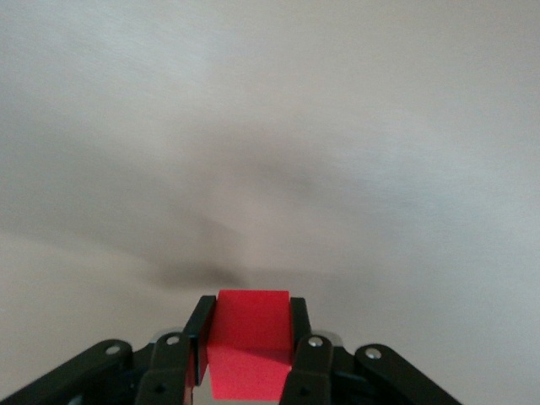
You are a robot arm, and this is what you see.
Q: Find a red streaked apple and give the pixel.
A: not in the image
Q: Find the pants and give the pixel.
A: not in this picture
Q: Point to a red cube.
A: x=251, y=337
